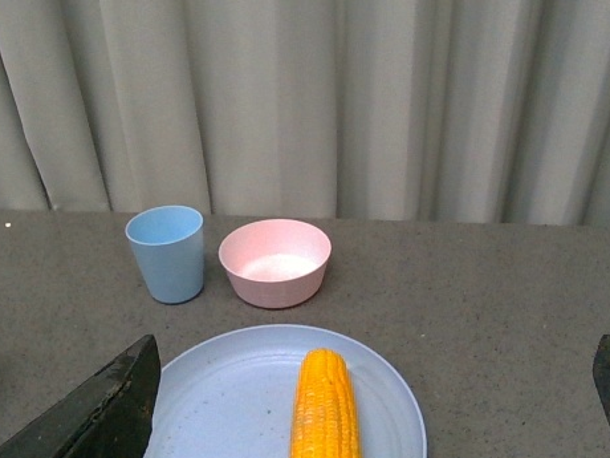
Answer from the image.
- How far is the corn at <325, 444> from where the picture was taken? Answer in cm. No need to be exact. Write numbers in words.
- thirty-five centimetres
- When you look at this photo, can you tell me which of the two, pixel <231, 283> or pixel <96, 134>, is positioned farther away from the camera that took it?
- pixel <96, 134>
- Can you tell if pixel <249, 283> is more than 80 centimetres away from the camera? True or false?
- false
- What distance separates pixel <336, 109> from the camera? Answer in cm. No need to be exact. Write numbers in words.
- sixty-six centimetres
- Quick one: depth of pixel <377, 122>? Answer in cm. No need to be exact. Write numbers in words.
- sixty-five centimetres
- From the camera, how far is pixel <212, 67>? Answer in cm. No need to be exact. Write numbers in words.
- sixty-three centimetres
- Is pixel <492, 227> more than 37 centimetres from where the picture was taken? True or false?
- true
